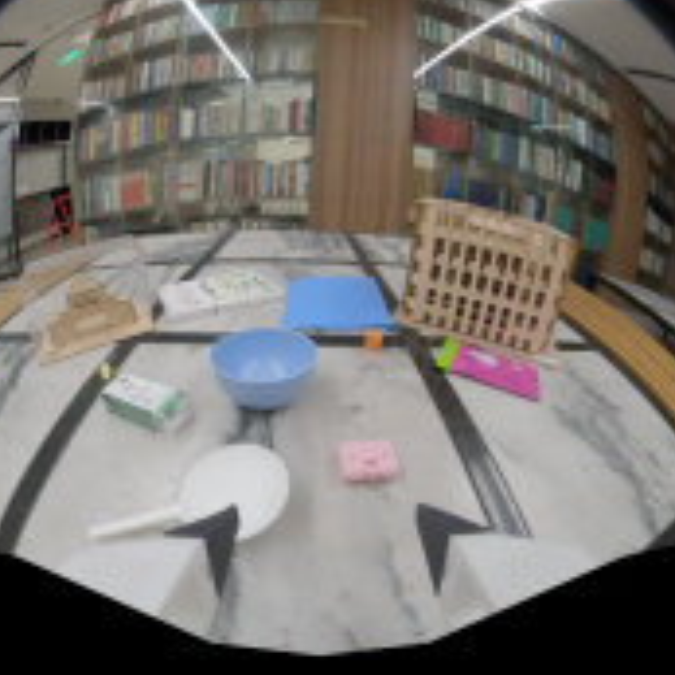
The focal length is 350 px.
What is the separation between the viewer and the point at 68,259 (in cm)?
50.8

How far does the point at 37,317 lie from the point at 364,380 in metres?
0.65

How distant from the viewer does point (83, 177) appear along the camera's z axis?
6.288ft

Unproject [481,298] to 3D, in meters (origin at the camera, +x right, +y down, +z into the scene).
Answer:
(0.297, -0.082, 0.656)

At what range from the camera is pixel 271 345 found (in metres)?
0.52

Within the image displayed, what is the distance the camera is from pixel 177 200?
204.8 cm

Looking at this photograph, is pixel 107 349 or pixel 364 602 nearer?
pixel 364 602

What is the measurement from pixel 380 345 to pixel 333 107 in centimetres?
200.5

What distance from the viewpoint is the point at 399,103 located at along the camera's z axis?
190.1cm

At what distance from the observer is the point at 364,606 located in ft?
0.73

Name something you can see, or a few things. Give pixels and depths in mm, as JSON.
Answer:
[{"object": "marble counter", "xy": [567, 477], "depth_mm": 352}]

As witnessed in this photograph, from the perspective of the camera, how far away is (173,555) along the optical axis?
7.4 centimetres

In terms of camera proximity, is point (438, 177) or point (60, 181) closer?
point (438, 177)

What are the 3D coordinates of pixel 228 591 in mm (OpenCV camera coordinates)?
(-92, 220, 223)

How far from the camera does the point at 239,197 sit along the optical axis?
210.2 centimetres

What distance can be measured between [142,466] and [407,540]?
30.9 cm

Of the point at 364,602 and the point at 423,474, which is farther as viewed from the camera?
the point at 423,474

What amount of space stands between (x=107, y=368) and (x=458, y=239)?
69.0 cm
